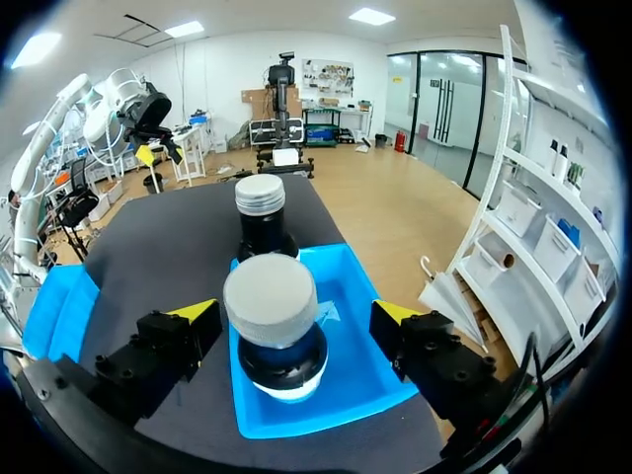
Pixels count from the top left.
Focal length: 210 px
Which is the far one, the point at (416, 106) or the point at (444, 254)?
The point at (416, 106).
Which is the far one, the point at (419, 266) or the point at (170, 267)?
The point at (419, 266).
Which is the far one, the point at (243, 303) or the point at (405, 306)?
The point at (405, 306).
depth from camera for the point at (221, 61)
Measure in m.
2.73 m.
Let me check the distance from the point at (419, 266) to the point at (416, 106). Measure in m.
3.36 m.
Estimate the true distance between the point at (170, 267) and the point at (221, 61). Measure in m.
4.25 m.
